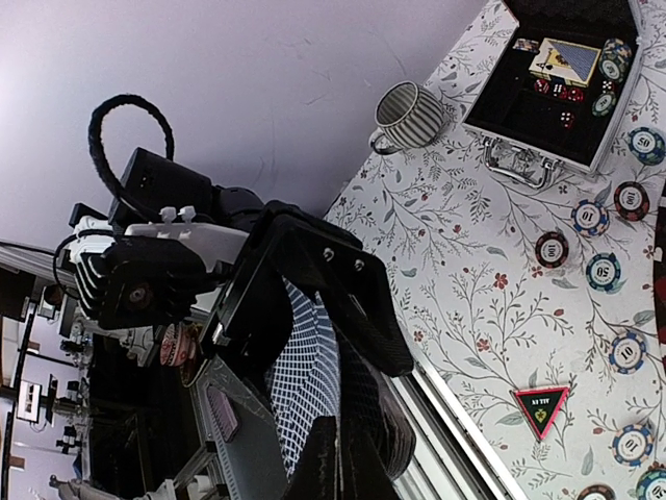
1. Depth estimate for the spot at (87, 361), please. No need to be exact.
Roughly 2.86 metres.
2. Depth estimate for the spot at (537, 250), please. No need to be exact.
Roughly 0.36 metres.
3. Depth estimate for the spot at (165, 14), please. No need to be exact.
Roughly 0.42 metres.
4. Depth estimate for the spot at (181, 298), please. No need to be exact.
Roughly 0.14 metres.
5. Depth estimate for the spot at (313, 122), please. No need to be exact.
Roughly 0.63 metres.
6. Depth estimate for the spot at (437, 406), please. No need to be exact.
Roughly 0.39 metres.
